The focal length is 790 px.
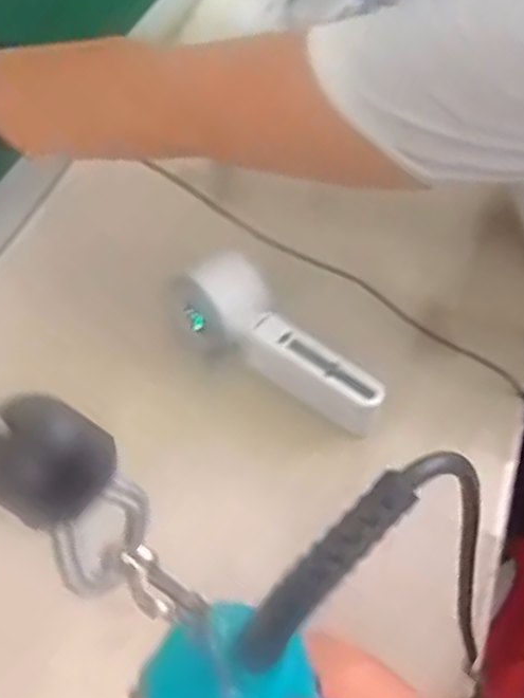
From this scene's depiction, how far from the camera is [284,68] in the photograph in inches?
18.09

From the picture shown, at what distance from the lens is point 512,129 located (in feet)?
1.434

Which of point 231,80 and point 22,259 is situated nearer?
point 231,80

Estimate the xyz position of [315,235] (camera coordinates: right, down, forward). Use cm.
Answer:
(4.2, -8.5, 58.3)

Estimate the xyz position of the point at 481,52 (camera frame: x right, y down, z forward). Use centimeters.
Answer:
(11.9, -16.1, 41.5)

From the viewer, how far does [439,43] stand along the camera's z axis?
42.6cm

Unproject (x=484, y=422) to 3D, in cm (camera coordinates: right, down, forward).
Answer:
(15.3, 5.0, 53.0)

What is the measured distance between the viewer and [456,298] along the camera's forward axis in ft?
1.898

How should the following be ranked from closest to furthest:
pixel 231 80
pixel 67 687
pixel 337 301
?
1. pixel 67 687
2. pixel 231 80
3. pixel 337 301

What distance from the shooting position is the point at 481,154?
1.492 feet

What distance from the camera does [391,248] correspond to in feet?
1.953

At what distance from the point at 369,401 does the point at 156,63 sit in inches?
9.56

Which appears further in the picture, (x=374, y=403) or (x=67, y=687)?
(x=374, y=403)

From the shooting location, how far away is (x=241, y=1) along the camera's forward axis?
842 mm

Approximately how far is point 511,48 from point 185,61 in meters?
0.192

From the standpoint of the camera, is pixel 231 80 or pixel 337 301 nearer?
pixel 231 80

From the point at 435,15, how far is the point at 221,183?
0.729 feet

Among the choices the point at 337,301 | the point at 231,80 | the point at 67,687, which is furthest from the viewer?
the point at 337,301

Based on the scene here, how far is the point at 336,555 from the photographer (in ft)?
0.559

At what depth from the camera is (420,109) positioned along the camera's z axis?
44.6 centimetres

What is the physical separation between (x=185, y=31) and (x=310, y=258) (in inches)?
14.27

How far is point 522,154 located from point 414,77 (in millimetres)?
78

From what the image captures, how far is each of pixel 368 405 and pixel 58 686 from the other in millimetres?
229
